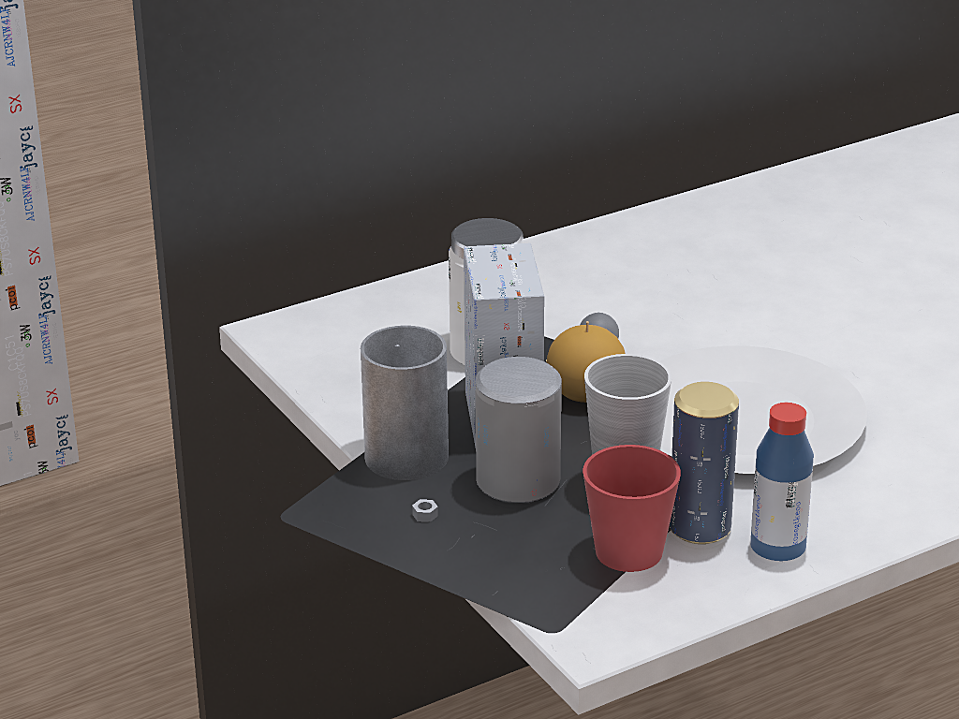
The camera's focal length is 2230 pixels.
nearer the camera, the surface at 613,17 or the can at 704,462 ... The can at 704,462.
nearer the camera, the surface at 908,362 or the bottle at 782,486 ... The bottle at 782,486.
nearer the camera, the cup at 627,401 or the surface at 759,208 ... The cup at 627,401.
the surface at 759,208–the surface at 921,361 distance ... 1.1 feet.
